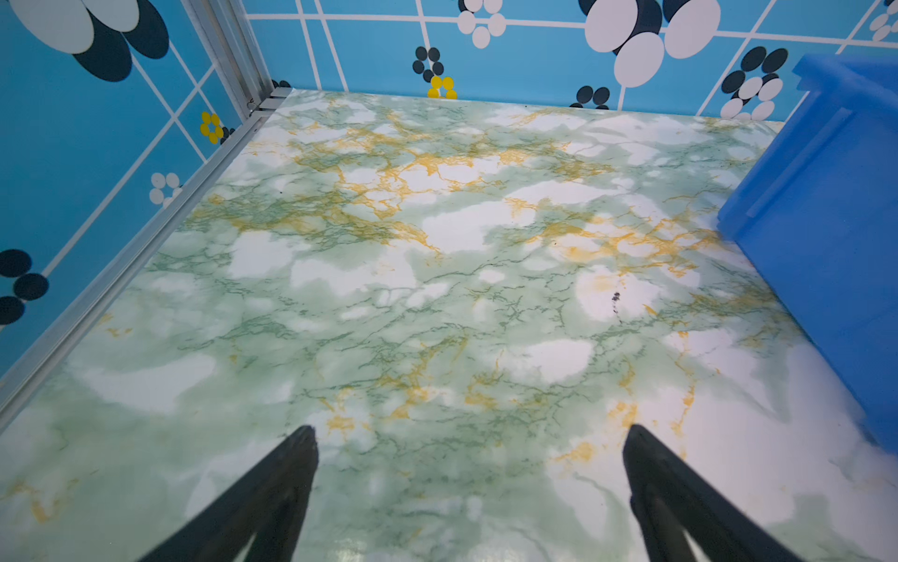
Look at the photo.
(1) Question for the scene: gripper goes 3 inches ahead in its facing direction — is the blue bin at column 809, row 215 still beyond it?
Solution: Yes
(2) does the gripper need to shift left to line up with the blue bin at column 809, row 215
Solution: No
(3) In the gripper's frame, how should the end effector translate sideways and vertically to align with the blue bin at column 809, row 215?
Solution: Right by 8.6 inches, then up by 1.0 inches
